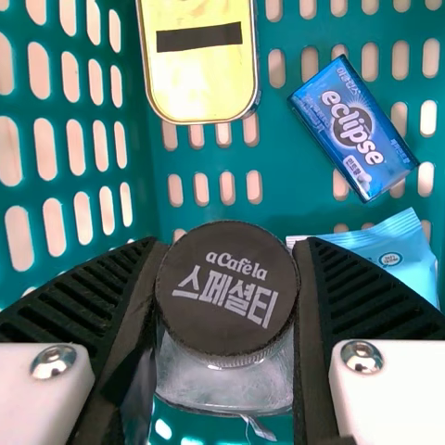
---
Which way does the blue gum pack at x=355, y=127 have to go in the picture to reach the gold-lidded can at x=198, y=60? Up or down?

up

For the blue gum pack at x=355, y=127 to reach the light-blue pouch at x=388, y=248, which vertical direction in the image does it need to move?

down

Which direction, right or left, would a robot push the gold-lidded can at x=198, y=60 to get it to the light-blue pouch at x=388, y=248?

right

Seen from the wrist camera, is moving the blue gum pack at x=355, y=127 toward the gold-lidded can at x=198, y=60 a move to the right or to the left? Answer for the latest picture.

left

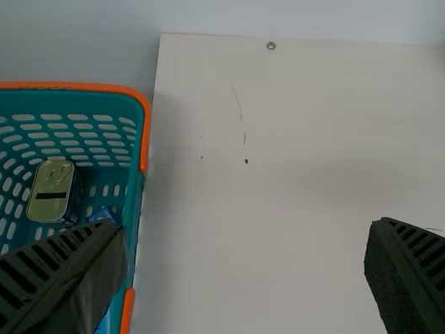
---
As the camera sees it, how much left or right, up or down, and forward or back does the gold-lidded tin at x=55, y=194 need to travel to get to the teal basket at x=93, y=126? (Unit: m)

0.072 to the right, then 0.094 up, then 0.028 back

